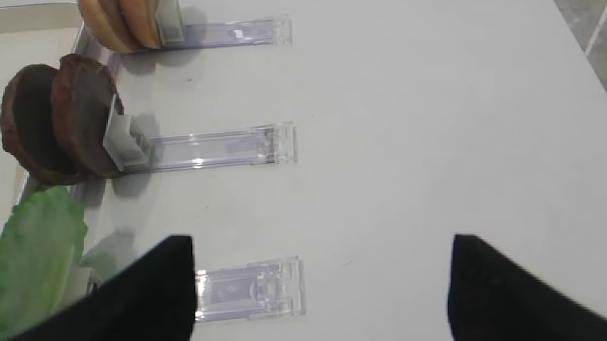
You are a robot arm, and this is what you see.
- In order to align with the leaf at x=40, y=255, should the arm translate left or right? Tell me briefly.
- Left, judging by the image.
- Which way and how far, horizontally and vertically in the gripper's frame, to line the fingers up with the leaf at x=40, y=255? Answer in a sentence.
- Move the gripper 16.0 cm to the left and 8.3 cm down.
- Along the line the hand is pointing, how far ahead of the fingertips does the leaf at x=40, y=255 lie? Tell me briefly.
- About 13.9 cm, forward only.
